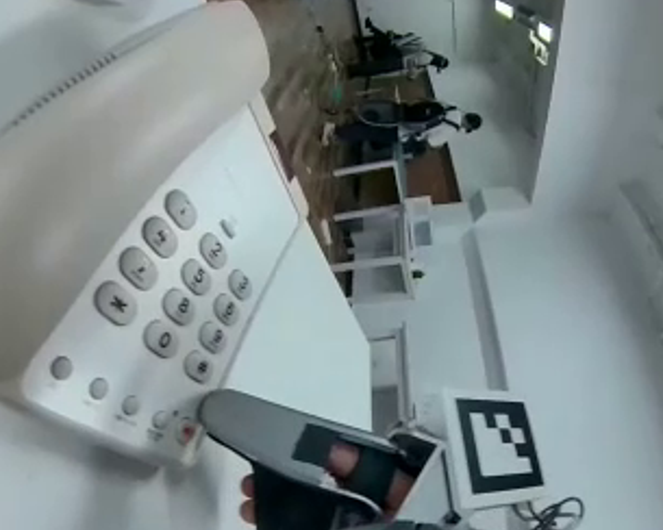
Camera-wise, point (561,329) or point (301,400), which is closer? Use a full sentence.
In the comparison between point (561,329) and point (301,400), the closer to the camera is point (301,400).
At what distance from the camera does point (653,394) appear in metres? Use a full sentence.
The range from the camera to point (653,394) is 1.67 m.
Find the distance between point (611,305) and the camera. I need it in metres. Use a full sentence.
In this image, the depth of point (611,305) is roughly 2.28 m.
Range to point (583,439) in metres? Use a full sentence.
In camera coordinates, point (583,439) has a depth of 1.71 m.
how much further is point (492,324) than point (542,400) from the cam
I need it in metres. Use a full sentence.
Point (492,324) sits deeper in the scene than point (542,400), by 0.61 m.
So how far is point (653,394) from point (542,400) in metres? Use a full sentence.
The distance separating point (653,394) and point (542,400) is roughly 0.99 m.
